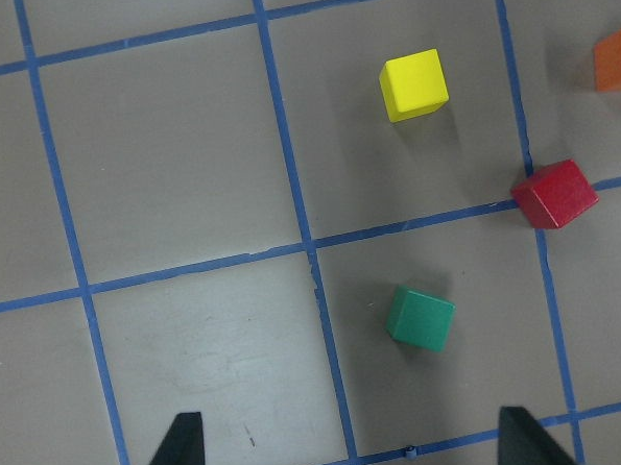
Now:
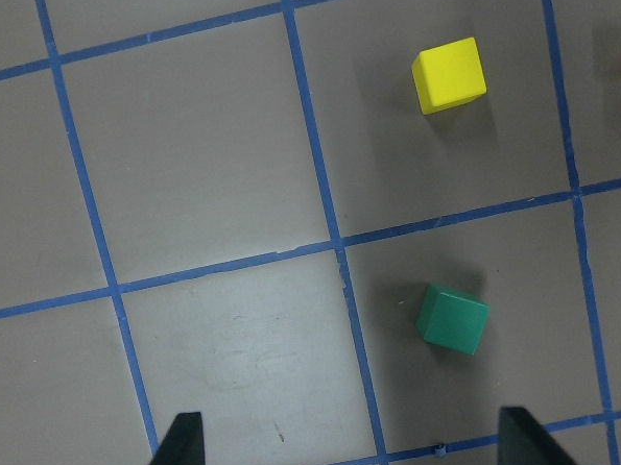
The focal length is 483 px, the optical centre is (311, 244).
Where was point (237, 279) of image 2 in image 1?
[209, 280]
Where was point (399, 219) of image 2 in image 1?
[369, 222]
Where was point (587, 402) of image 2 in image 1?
[552, 403]
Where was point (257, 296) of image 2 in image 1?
[229, 297]
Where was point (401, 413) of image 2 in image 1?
[371, 415]
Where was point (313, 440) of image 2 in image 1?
[284, 444]
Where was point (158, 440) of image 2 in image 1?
[125, 445]
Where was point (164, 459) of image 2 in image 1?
on the gripper
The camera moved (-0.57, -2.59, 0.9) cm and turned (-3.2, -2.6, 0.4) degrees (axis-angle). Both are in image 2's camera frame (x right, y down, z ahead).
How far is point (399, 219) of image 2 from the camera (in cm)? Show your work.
Match in image 1: (369, 222)
Lens distortion: small
Corrected for the turn = (369, 222) rotated by (3.2, 2.6, -0.4) degrees = (391, 194)
Shift in y = 194 − 219 = -25 px
Pixels from centre = 194 − 244 = -50 px
Depth = (focal length × move down − pixels from centre × move ahead) / shift = (483 × (-2.59) − (-50) × 0.9) / (-25) = (-1250.97 − (-45)) / (-25) = -1205.97 / (-25) = 48.2 cm
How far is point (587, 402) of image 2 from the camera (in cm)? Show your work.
Match in image 1: (552, 403)
Lens distortion: small
Corrected for the turn = (552, 403) rotated by (3.2, 2.6, -0.4) degrees = (577, 375)
Shift in y = 375 − 402 = -27 px
Pixels from centre = 375 − 244 = 131 px
Depth = (focal length × move down − pixels from centre × move ahead) / shift = (483 × (-2.59) − 131 × 0.9) / (-27) = (-1250.97 − 117.9) / (-27) = -1368.87 / (-27) = 50.7 cm
